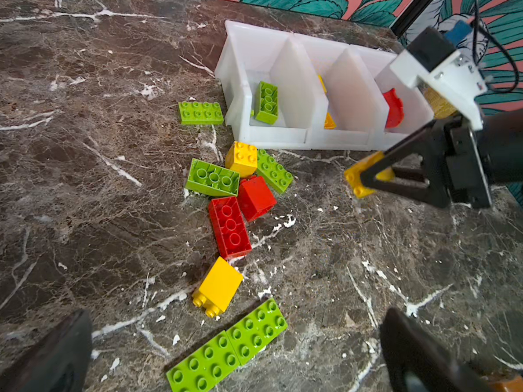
**Question:** Judging by the image, which way, down or up, should the green brick @ 211,364 go to reach the yellow lego @ 213,295?
**Answer:** up

**Question:** Considering only straight-line distance, is the yellow brick @ 240,160 within 0.1 m of the gripper's fingertips?
**Answer:** no

**Question:** Horizontally in the image, which side of the gripper is the green brick @ 211,364 on?
**Answer:** left

